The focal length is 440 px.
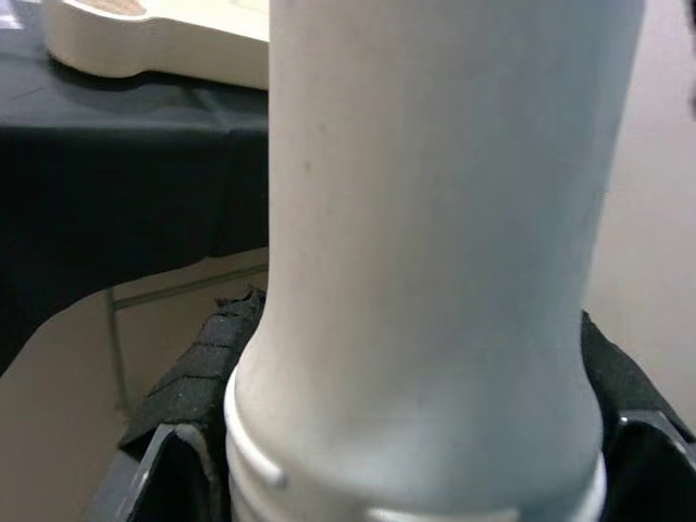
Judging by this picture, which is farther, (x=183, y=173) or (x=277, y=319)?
(x=183, y=173)

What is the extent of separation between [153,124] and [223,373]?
224mm

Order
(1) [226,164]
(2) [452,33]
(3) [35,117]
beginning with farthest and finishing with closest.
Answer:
(1) [226,164] > (3) [35,117] > (2) [452,33]

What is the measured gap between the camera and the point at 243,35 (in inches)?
11.68

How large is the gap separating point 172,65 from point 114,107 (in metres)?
0.060

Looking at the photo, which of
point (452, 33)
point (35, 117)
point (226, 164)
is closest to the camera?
point (452, 33)

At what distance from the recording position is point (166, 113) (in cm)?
26.0

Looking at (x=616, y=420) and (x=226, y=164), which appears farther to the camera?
(x=226, y=164)

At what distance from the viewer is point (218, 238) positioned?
31.4cm

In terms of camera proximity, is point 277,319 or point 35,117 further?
point 35,117

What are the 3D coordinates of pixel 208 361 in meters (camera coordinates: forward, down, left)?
(0.069, 0.016, 0.022)

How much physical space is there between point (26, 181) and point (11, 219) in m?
0.022

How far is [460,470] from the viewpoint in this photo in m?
0.055

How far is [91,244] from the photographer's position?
0.255 m

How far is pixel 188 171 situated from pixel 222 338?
0.711ft

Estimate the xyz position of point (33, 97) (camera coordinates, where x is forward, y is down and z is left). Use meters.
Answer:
(0.225, -0.081, 0.162)

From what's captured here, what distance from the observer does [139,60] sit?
27.0 centimetres

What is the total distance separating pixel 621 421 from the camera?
0.197 ft

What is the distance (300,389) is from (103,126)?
232 millimetres

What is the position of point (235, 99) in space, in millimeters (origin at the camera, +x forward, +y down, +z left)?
(301, -108, 79)

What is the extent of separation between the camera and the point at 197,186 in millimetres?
276

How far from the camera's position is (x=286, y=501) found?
5.6 centimetres
